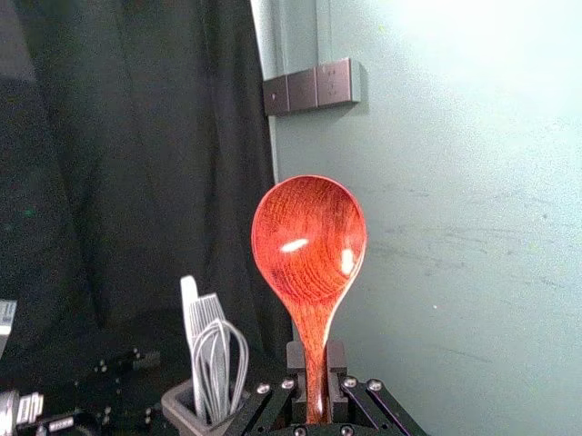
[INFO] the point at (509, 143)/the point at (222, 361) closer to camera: The point at (222, 361)
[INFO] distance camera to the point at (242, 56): 88 cm
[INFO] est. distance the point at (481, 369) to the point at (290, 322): 51 cm
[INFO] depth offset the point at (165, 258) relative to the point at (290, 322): -14 cm
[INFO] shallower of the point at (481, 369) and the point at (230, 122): The point at (481, 369)
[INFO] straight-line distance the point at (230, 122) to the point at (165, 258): 38 cm
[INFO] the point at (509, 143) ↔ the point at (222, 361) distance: 58 cm
